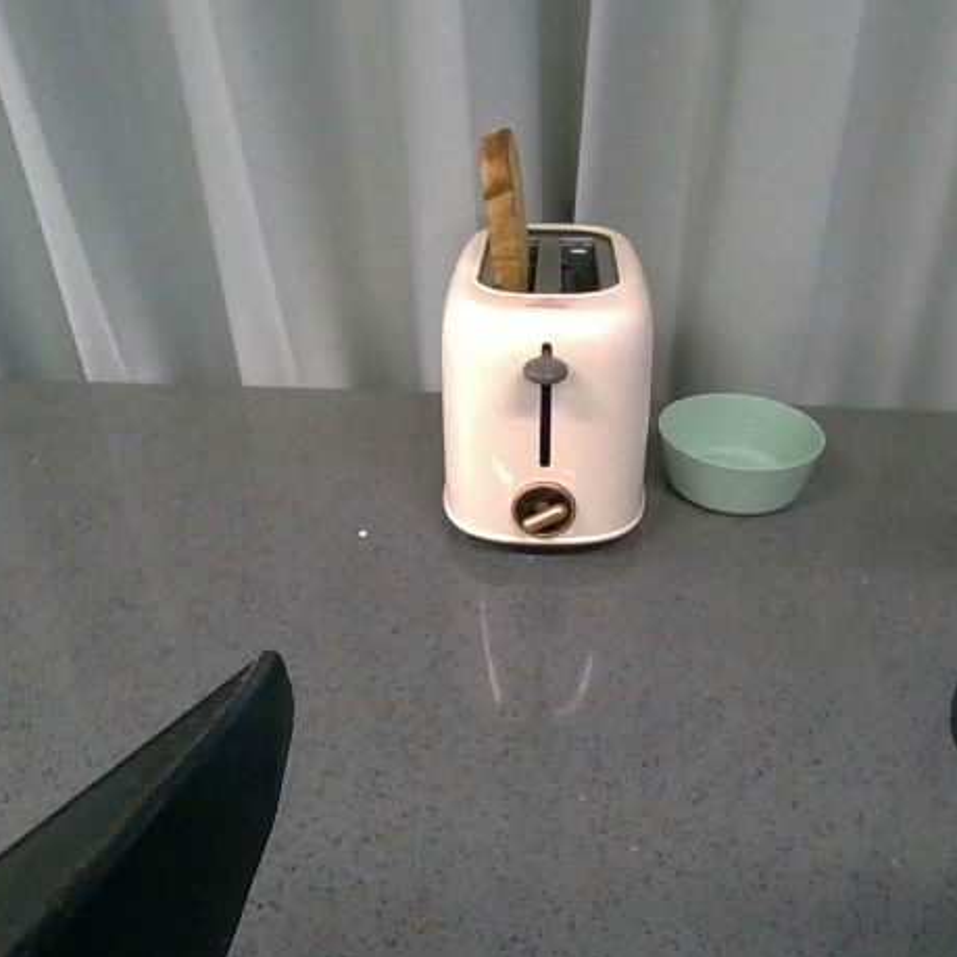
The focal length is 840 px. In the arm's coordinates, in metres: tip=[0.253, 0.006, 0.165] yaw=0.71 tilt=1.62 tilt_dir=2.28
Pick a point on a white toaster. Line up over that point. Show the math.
White toaster: pixel (549, 365)
Going straight down, the gripper lands: below the image
Error right in the image ≈ 0.000 m
Error up in the image ≈ 0.352 m
Image right, in the arm's axes = (cos(yaw), sin(yaw)) = (cos(0.71), sin(0.71)) = (0.758, 0.652)
Image up, in the arm's axes = (-sin(yaw), cos(yaw)) = (-0.652, 0.758)
Move = error right × image right + error up × image up = 0.000 × (0.758, 0.652) + 0.352 × (-0.652, 0.758) = (-0.230, 0.267) m
Target = tip + move = (0.253, 0.006) + (-0.230, 0.267) = (0.023, 0.273) m
Distance to move = √((-0.230)² + 0.267²) = 0.352 m
Lined up already (within 0.02 m)? 0.352 ≥ 0.02, so no
